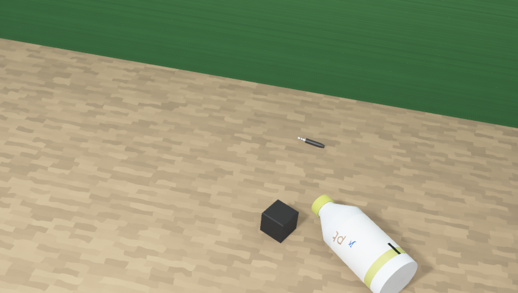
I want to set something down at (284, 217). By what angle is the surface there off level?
1 degree

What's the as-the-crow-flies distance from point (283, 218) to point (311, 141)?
20.6 centimetres

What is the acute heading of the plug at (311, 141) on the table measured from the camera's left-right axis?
25 degrees

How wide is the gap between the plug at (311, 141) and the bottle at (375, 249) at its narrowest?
14.7 centimetres

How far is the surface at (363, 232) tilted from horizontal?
12 degrees

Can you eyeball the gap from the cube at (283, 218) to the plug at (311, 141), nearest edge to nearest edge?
17.0 centimetres

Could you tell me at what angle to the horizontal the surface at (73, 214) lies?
0 degrees

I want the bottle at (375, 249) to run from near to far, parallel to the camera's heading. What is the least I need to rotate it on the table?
38 degrees

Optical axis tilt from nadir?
50 degrees

